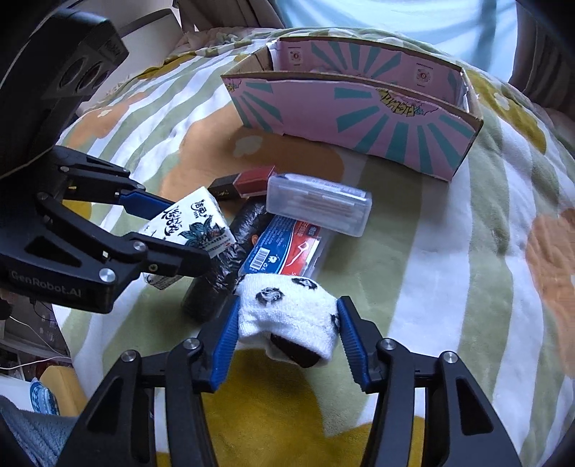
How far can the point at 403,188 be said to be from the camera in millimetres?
212

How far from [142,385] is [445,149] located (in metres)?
0.289

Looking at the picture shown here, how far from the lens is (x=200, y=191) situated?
139 millimetres

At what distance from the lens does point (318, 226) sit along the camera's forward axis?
186 mm

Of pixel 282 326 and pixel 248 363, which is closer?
pixel 282 326

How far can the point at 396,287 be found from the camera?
17.0cm

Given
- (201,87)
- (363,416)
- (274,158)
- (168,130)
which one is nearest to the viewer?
(363,416)

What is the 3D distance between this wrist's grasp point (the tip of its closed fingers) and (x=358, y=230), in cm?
8.0

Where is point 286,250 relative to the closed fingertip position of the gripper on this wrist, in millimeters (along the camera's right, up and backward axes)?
(-2, 33, -48)

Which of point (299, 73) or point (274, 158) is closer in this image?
point (299, 73)

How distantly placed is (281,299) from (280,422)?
95mm

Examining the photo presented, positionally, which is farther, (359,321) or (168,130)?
(168,130)

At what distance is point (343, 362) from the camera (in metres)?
0.138

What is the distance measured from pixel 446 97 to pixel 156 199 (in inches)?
15.86

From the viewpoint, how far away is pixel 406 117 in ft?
0.552

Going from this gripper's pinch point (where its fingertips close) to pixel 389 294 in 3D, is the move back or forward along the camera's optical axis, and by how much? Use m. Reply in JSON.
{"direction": "forward", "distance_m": 0.039}

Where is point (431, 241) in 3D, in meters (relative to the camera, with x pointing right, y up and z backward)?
(0.139, 0.004, -0.183)

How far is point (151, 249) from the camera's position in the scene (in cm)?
9.5

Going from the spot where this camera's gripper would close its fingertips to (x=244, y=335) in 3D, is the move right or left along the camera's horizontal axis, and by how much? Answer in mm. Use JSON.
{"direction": "left", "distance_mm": 23}

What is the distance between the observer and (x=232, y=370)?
0.138 meters

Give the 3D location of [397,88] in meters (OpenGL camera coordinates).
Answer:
(0.101, 0.145, -0.147)

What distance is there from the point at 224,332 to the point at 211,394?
87mm

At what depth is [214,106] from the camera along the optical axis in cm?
34.3

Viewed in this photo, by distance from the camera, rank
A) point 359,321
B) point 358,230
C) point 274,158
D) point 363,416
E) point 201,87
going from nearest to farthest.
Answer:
point 359,321 < point 363,416 < point 358,230 < point 274,158 < point 201,87

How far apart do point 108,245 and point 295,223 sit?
14.7 cm

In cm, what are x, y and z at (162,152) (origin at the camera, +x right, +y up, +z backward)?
(-20.7, 15.4, -29.8)

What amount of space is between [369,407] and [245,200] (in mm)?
223
